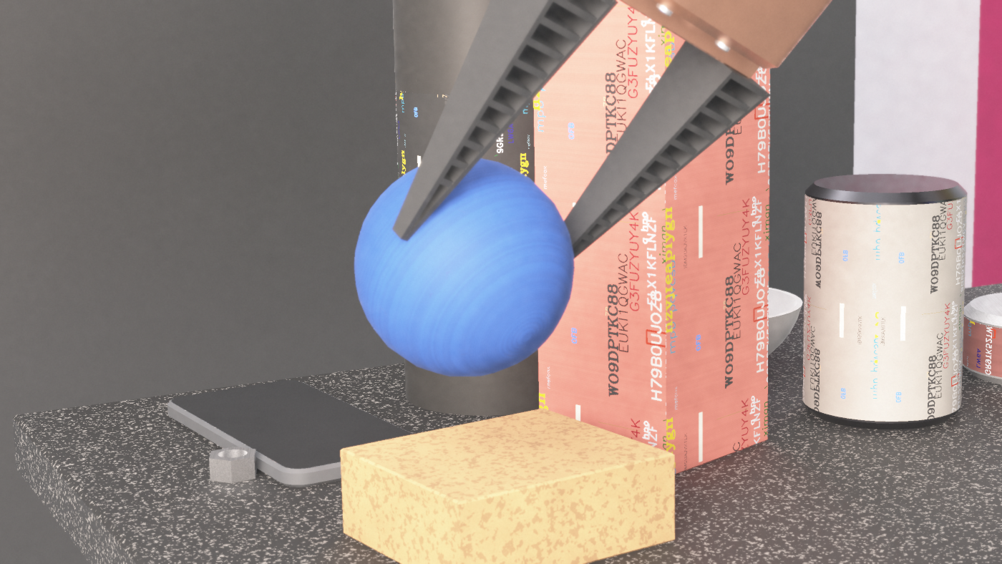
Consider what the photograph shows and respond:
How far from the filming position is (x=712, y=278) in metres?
0.74

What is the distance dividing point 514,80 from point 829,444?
1.169 ft

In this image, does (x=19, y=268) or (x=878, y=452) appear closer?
(x=878, y=452)

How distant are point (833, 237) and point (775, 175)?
48.7cm

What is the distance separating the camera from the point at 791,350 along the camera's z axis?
3.151 feet

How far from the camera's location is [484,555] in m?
0.61

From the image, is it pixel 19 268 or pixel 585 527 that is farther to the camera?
pixel 19 268

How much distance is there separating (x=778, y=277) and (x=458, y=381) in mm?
507

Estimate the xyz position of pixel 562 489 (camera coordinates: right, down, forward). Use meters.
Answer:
(0.022, 0.075, 0.623)

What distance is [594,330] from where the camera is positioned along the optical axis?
749 millimetres

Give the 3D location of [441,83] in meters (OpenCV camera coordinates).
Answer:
(-0.028, -0.093, 0.814)

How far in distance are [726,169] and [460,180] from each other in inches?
10.66

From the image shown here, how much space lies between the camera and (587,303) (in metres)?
0.75

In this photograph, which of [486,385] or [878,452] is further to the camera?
[486,385]

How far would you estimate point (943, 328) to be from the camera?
31.25 inches

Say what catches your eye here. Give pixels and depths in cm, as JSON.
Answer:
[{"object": "box", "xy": [509, 493], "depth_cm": 60.9}, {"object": "ball", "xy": [467, 273], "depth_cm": 49.5}]

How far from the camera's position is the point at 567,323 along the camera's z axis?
760 mm

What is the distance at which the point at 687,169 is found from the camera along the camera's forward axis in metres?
0.72
